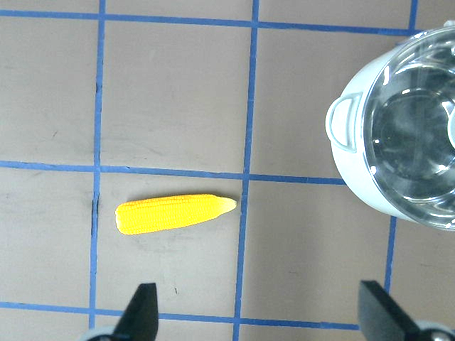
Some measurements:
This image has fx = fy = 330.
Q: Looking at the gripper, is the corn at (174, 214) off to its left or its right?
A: left
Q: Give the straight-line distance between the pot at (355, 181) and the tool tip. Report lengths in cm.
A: around 30.9 centimetres
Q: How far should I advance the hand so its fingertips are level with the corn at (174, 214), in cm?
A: around 32.4 centimetres
